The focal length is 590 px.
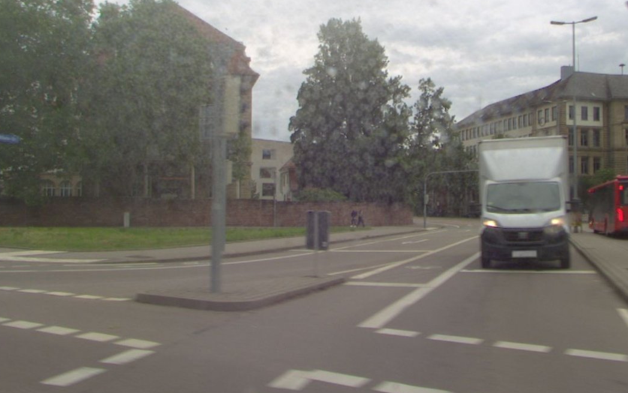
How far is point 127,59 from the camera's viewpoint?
42.2 metres

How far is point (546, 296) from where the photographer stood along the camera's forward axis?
9225 mm

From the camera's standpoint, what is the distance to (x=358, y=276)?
12.7 metres

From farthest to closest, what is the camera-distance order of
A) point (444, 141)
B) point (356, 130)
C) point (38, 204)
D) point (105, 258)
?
1. point (356, 130)
2. point (444, 141)
3. point (38, 204)
4. point (105, 258)

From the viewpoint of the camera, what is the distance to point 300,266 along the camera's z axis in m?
15.5

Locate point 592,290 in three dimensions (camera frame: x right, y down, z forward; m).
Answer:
(4.68, 1.52, 9.73)

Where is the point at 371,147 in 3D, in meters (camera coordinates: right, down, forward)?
(6.13, -5.00, 61.88)

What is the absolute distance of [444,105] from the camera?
6390 centimetres

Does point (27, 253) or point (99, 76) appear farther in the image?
point (99, 76)

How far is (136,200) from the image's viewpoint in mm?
48450

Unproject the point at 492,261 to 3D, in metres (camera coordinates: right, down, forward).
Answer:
(4.41, 1.54, 14.42)

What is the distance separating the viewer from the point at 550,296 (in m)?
9.25

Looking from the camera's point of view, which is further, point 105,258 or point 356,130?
point 356,130

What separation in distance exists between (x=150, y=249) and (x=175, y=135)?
25.7 metres

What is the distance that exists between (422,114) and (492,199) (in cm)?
5029

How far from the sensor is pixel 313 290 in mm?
10065

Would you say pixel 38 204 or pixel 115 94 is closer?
pixel 115 94

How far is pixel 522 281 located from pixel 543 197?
435 centimetres

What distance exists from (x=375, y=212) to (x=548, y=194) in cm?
4356

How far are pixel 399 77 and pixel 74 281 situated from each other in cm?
5723

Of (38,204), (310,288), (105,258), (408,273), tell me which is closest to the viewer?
(310,288)

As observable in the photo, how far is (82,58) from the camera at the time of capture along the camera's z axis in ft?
141

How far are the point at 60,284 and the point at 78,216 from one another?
38996 mm
